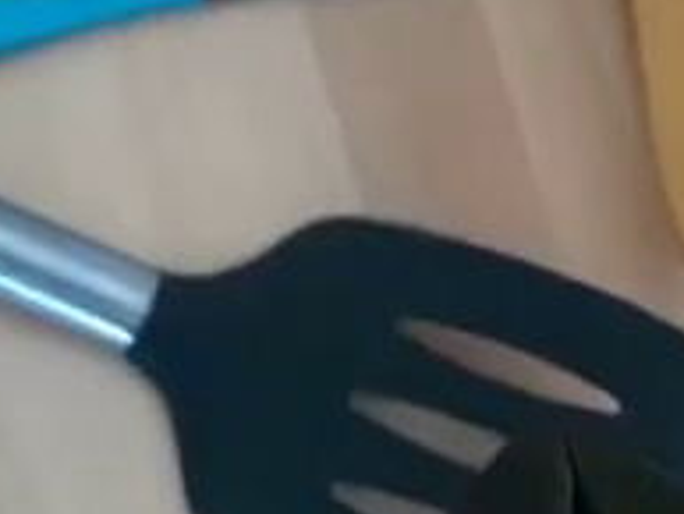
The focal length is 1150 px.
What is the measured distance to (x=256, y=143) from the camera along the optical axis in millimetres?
265

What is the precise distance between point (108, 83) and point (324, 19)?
0.055 metres

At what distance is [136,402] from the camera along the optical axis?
24.0cm

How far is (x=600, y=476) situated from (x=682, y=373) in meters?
0.159

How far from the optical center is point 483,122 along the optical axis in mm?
288

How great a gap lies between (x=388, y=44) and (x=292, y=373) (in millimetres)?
90

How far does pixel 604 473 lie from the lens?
0.301ft

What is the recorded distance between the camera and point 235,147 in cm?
26.3

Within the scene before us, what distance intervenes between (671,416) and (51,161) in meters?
0.141

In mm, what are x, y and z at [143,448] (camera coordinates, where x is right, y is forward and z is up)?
(-40, 239, -39)

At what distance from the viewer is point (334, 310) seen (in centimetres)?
24.4

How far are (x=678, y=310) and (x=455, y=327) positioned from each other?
8.3cm

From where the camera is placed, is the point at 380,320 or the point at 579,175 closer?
the point at 380,320

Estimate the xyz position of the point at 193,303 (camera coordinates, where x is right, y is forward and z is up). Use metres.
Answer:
(-0.029, 0.239, -0.009)

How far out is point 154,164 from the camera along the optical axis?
0.255 m

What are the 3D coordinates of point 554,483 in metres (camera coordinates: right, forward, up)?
(0.017, 0.089, -0.018)

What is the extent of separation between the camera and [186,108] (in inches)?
10.26

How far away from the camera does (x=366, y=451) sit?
239 mm

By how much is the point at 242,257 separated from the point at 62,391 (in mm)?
48
